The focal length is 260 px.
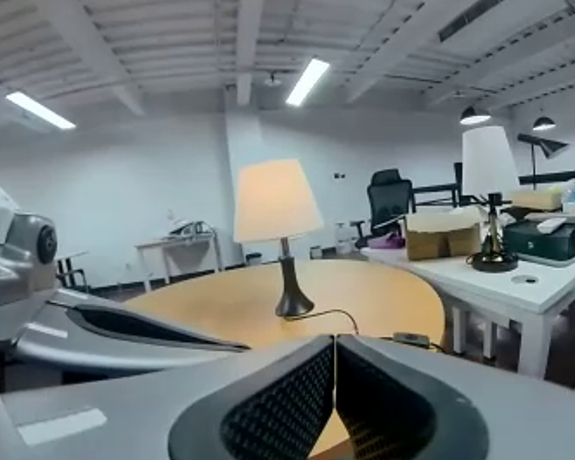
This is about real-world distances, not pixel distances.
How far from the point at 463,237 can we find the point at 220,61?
362.0cm

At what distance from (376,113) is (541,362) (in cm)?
492.2

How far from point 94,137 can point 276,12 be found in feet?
10.99

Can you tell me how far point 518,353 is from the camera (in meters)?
1.06

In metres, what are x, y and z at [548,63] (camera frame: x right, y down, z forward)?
(4.328, -2.803, 2.507)

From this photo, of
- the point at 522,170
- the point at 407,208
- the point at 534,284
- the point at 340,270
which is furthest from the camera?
the point at 522,170

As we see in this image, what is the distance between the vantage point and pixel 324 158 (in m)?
4.37

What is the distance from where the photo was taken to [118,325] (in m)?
0.13

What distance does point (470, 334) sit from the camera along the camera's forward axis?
4.582 feet

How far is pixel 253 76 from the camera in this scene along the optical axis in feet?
11.77

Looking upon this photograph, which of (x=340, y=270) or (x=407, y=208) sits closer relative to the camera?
(x=340, y=270)

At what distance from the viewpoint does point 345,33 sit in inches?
102.36

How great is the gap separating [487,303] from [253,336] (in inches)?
21.49

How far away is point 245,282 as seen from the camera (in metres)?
0.97

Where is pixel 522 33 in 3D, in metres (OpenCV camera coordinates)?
(3.113, -2.674, 2.055)

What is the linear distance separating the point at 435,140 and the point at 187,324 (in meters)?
5.65

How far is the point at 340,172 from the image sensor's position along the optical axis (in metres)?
4.45

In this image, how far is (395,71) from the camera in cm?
360.5

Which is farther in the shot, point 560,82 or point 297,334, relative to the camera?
point 560,82

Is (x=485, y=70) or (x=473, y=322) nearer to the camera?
(x=473, y=322)

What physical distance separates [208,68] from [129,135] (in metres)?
1.67

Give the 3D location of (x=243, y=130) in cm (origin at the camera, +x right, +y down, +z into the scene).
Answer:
(-72.7, -155.3, 395.0)

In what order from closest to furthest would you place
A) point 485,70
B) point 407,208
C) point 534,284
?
point 534,284, point 407,208, point 485,70
